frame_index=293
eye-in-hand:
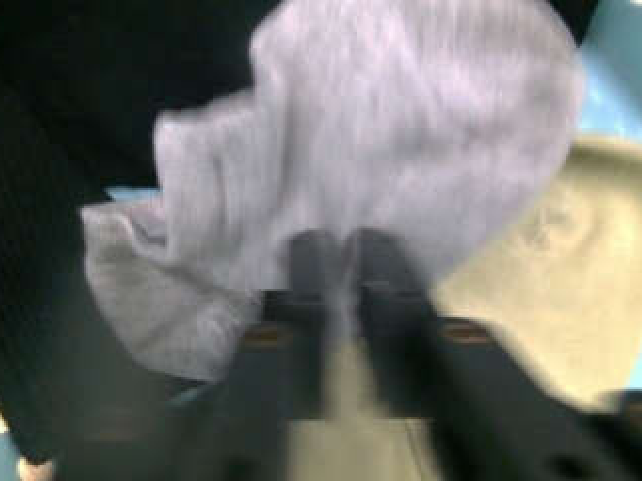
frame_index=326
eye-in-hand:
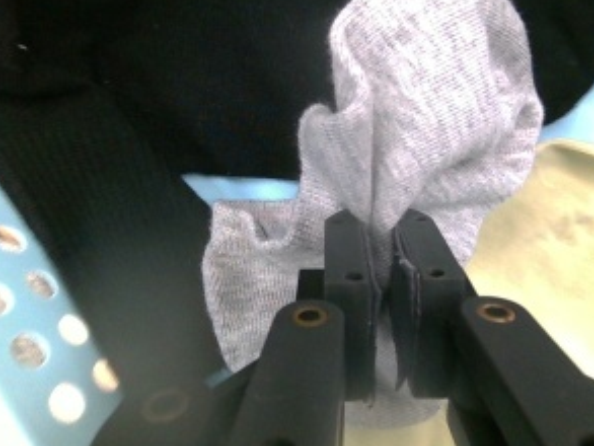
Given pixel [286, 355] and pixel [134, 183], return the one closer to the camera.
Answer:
pixel [286, 355]
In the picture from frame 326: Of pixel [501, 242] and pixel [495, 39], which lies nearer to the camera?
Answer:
pixel [495, 39]
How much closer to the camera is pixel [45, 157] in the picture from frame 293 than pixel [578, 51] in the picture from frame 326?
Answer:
1.1 inches
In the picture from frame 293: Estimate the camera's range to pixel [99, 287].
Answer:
3.9 inches
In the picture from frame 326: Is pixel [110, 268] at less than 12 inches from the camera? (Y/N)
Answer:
Y
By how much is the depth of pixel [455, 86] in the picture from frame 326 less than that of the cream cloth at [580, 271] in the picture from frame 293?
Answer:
1.7 inches
